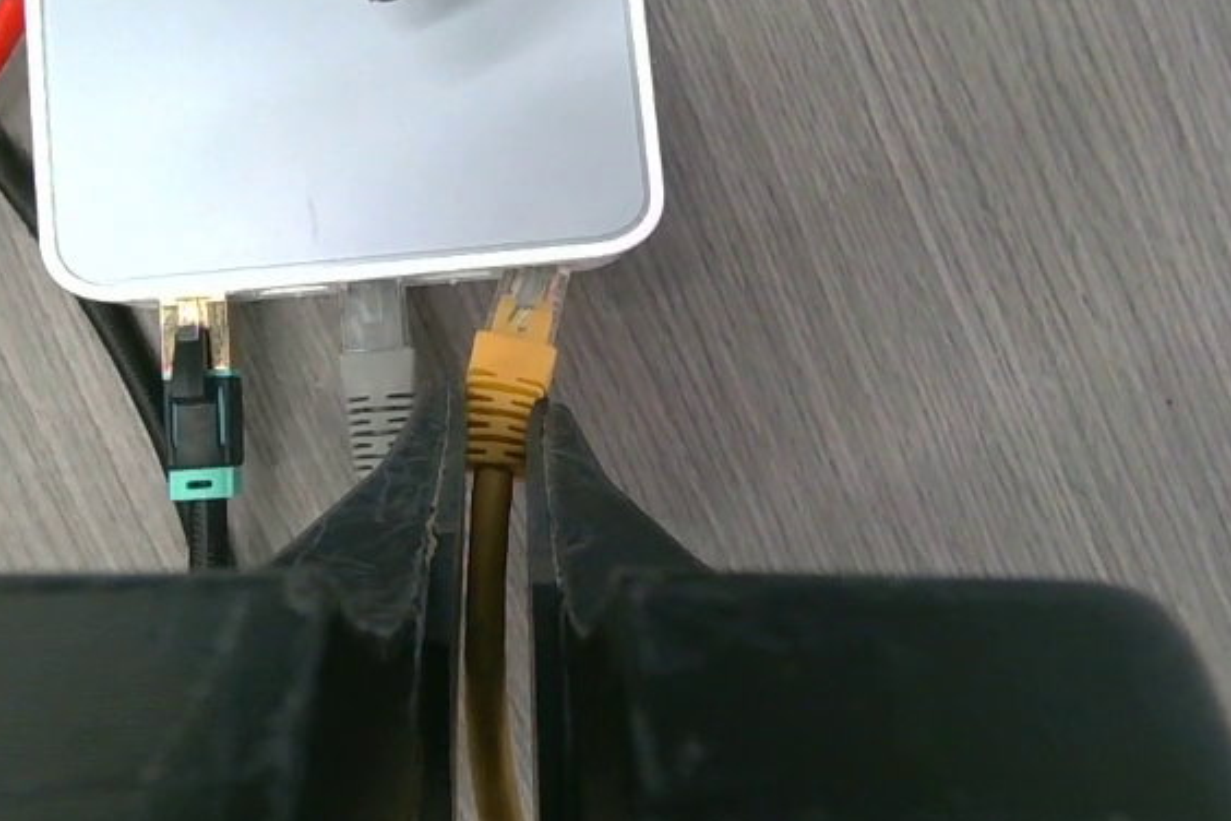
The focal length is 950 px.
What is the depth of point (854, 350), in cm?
19.4
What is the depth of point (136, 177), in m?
0.156
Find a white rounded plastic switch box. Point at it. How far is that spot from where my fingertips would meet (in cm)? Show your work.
Where the fingertips would meet: at (500, 418), depth: about 14.9 cm
White rounded plastic switch box: at (300, 134), depth: about 15.8 cm
Forward = object depth - fingertip depth = 15.8 - 14.9 = 0.9 cm
Right of the fingertips: about -3.4 cm
Down from the fingertips: about -4.6 cm
Straight-line distance = sqrt(forward^2 + right^2 + down^2) = sqrt(0.9^2 + (-3.4)^2 + (-4.6)^2) = 5.8 cm
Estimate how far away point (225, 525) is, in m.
0.180
